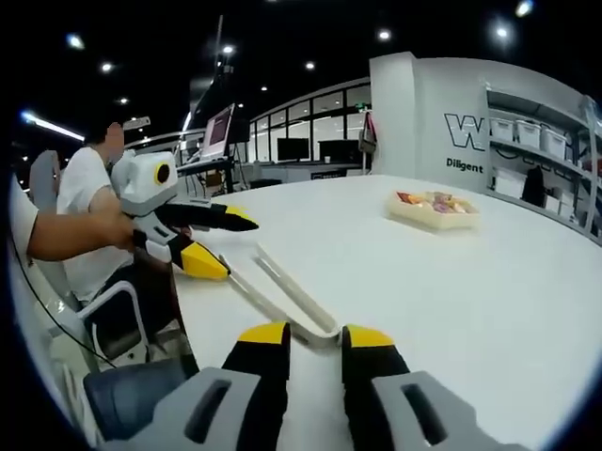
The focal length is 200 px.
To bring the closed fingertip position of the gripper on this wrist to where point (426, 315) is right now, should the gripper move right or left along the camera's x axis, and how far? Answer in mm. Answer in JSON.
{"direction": "right", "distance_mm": 81}

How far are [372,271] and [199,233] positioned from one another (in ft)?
0.925

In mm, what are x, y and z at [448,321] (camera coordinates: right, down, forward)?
(108, 69, 119)

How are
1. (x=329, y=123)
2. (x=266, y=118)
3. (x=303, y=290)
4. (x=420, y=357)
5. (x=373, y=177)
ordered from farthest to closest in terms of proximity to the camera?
1. (x=266, y=118)
2. (x=329, y=123)
3. (x=373, y=177)
4. (x=303, y=290)
5. (x=420, y=357)

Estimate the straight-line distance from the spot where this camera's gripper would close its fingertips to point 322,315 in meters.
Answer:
0.007

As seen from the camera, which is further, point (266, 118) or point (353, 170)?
point (266, 118)

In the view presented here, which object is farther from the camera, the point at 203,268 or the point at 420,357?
the point at 203,268

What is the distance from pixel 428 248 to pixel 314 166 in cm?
216.8

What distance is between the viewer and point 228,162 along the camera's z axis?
76.1 cm

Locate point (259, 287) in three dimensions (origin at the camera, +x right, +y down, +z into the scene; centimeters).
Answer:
(-4.9, 4.8, 17.5)

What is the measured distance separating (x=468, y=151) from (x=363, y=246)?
2.643 metres

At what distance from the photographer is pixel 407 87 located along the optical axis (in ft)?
6.020

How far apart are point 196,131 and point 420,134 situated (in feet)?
17.361

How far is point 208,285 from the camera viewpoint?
17.5 cm

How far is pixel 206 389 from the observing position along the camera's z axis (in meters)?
0.045

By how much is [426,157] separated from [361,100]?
1751mm

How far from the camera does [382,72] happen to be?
6.456 ft

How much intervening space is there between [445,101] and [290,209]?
2.797 meters

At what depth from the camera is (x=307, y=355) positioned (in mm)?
108

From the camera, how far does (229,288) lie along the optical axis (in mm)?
172

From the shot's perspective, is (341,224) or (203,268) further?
(341,224)

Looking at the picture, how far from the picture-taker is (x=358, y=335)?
3.67 inches

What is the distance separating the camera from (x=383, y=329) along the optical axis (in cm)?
12.5

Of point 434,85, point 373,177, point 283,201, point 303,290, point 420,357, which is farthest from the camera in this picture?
point 434,85

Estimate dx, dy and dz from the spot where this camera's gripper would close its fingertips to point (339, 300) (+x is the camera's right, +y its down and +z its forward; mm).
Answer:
(12, -1, 31)

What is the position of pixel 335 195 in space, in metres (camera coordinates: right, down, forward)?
(0.067, -0.111, 0.551)

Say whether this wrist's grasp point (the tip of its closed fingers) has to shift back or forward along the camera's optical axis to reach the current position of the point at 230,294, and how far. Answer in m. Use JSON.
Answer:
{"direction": "forward", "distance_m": 0.036}
